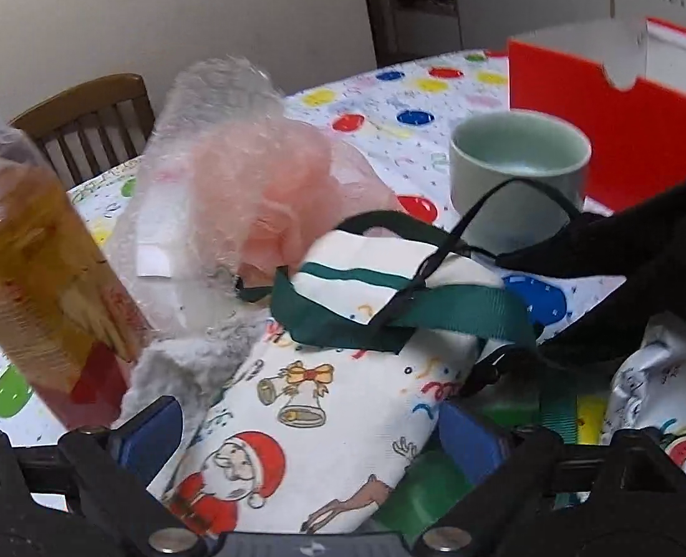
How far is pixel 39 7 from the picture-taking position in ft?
2.477

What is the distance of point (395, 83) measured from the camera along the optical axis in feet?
1.797

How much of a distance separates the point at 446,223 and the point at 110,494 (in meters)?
0.289

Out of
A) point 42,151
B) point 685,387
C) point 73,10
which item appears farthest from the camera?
point 42,151

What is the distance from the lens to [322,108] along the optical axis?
51.8 cm

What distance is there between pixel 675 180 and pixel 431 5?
8.959 feet

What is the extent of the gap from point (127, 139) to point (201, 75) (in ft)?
3.053

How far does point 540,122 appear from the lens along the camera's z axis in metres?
0.280

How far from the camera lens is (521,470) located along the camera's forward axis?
0.077 meters

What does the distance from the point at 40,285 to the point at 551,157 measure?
300 mm

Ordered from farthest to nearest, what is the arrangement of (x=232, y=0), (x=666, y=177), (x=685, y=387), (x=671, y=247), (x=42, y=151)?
(x=232, y=0) → (x=42, y=151) → (x=666, y=177) → (x=685, y=387) → (x=671, y=247)

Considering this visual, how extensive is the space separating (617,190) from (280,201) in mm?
243

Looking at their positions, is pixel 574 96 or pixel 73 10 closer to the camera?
pixel 574 96

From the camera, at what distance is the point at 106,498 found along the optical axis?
0.208 feet

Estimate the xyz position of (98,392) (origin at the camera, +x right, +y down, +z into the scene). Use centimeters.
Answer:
(-11.4, 5.3, 19.3)

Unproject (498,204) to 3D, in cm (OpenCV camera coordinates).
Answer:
(8.9, -4.2, 25.4)

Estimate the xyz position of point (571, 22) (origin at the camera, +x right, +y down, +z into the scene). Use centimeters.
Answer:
(105.9, -116.7, 171.2)

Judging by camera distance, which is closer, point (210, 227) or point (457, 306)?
point (457, 306)

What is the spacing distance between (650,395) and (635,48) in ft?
1.493

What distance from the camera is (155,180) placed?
0.730 feet

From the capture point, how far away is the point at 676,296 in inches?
5.48

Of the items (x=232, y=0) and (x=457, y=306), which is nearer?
(x=457, y=306)

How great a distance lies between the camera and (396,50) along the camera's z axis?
9.462 ft
